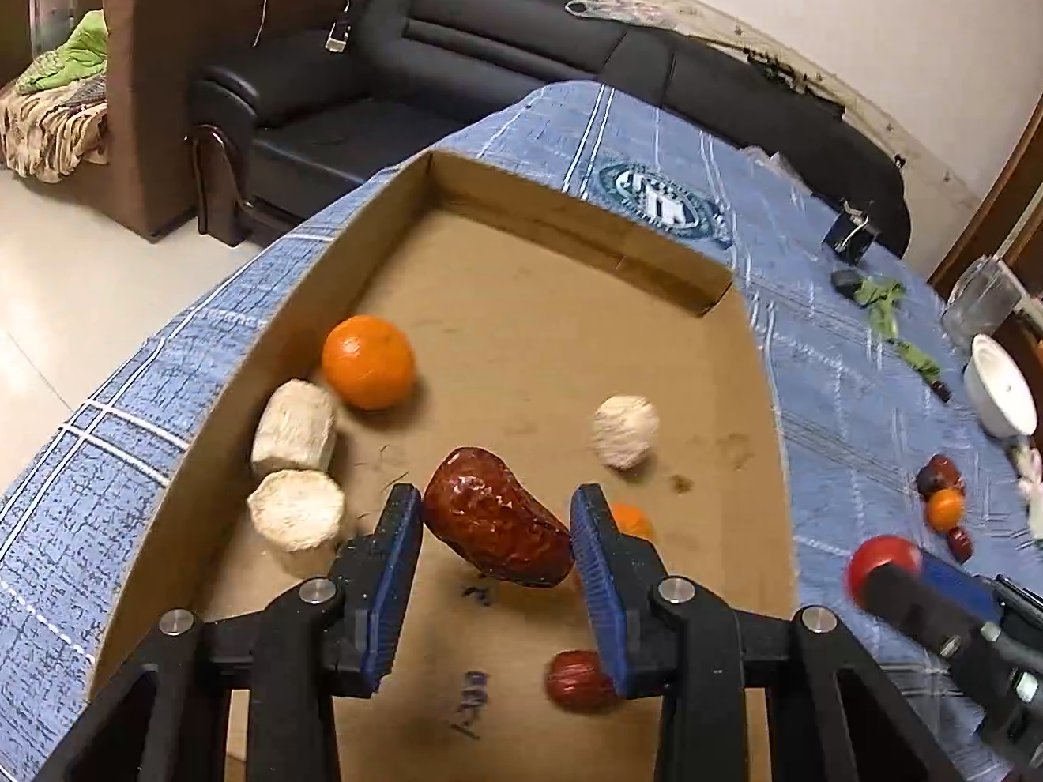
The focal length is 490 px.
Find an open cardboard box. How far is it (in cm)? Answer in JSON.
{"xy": [570, 218], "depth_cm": 27.2}
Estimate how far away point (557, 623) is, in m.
0.149
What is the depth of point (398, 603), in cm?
8.5
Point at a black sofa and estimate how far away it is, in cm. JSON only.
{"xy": [499, 51], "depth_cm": 117.0}
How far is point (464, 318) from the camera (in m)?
0.228
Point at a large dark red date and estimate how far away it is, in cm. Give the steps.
Position in the image: (495, 528)
Edge pixels: (463, 560), (529, 494)
Size in the image = √((529 - 463)² + (560 - 494)²) = 93 px
Real size ≈ 2.4 cm
Depth = focal length × real size / size in the image = 490 × 2.4 / 93 = 12.6 cm
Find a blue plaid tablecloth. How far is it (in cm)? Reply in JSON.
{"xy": [854, 329], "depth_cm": 36.4}
